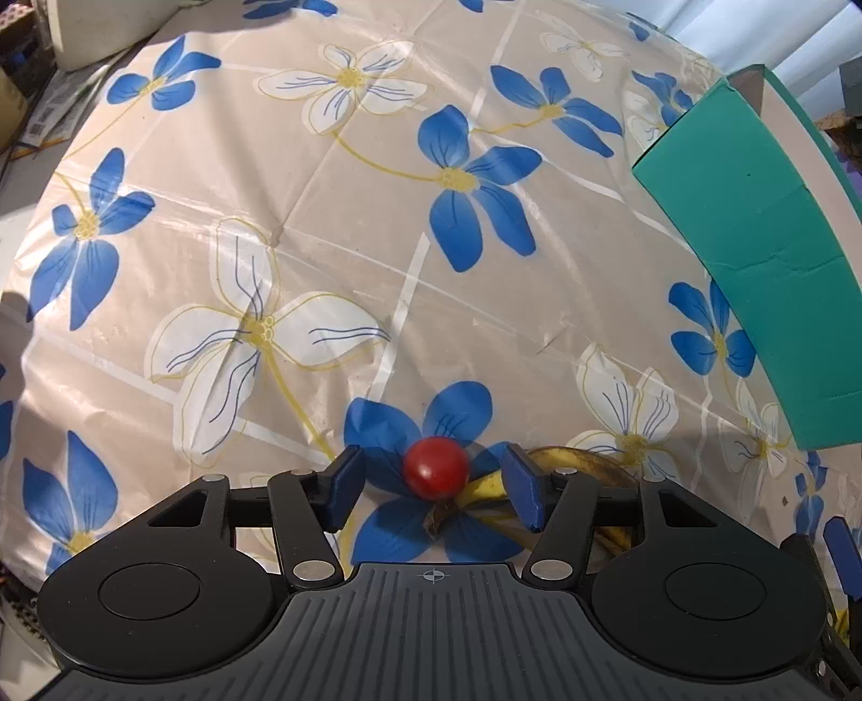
true width of the small red tomato = 1in
